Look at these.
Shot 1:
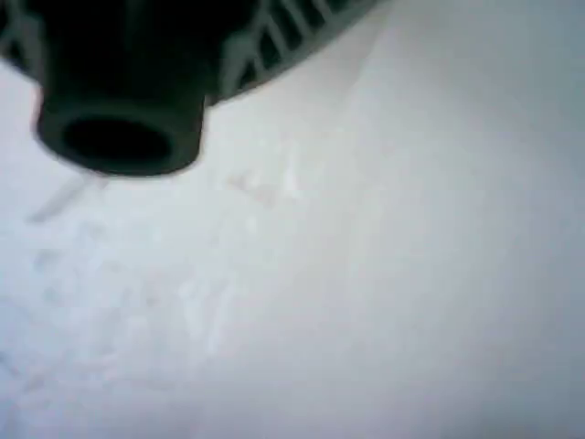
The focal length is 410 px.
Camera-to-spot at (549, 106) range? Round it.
0.19 m
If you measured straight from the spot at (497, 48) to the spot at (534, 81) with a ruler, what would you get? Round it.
0.02 m
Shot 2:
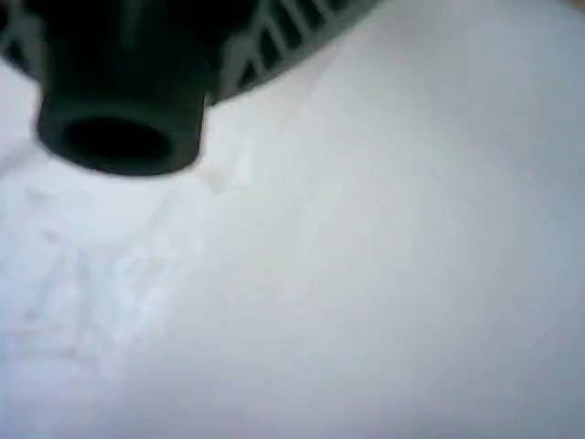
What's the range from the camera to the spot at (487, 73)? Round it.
0.18 m
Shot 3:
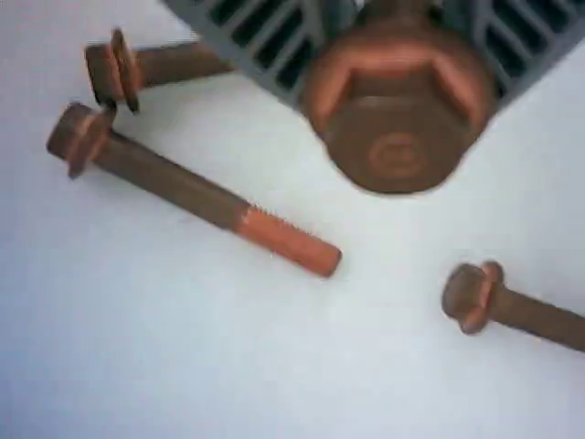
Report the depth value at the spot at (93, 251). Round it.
0.24 m
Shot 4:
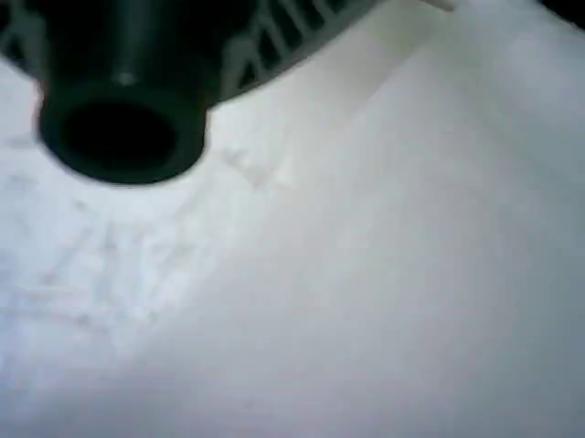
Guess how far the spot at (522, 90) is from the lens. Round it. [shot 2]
0.18 m
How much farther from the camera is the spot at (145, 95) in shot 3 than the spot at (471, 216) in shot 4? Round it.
0.04 m
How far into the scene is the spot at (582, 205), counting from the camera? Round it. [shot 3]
0.21 m
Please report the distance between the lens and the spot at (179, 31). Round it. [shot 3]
0.23 m
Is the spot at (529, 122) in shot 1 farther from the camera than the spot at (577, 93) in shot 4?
yep
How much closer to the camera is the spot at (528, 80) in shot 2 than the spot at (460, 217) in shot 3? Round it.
0.04 m
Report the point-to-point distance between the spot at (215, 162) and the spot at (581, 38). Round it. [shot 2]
0.17 m
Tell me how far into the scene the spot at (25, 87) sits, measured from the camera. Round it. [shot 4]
0.18 m
